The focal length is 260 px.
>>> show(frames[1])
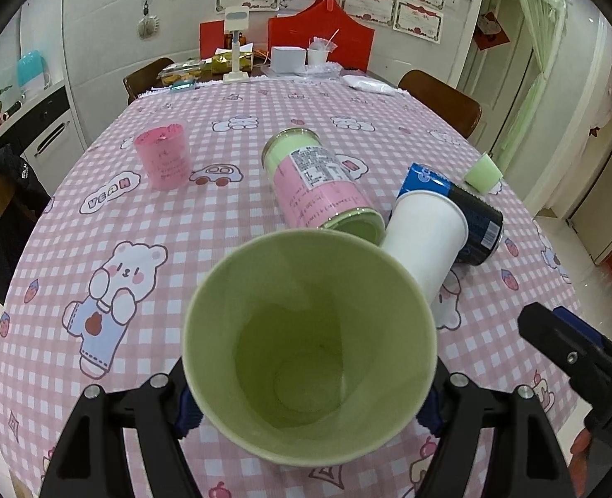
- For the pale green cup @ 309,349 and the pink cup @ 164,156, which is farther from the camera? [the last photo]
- Farther: the pink cup
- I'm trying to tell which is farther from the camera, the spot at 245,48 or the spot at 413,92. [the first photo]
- Looks like the spot at 413,92.
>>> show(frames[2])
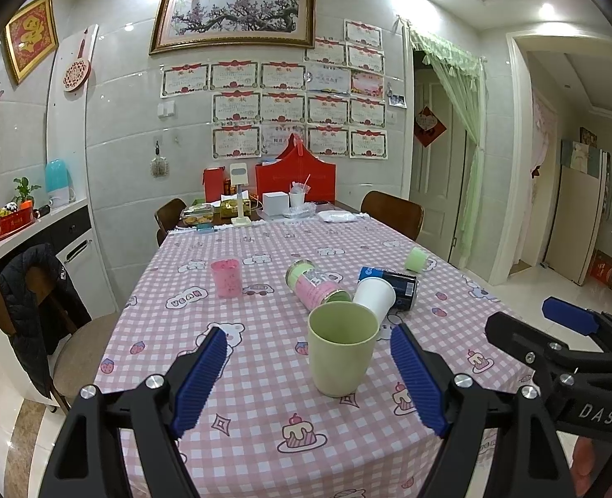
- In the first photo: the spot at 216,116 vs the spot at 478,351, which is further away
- It would be the spot at 216,116.
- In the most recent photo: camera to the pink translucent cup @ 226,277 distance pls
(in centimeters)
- Roughly 46.9 centimetres from the viewpoint.
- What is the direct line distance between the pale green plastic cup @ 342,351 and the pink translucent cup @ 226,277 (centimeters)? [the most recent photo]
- Roughly 30.1 centimetres.
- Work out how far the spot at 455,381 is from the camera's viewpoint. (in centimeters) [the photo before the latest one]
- It's about 6.6 centimetres away.
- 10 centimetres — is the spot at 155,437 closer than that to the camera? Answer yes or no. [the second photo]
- yes
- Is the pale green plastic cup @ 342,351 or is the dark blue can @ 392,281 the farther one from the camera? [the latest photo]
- That's the dark blue can.
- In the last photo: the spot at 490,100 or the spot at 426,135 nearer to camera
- That would be the spot at 490,100.
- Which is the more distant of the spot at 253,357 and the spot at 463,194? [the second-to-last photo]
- The more distant is the spot at 463,194.
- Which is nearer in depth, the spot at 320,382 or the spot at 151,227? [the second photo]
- It looks like the spot at 320,382 is nearer.
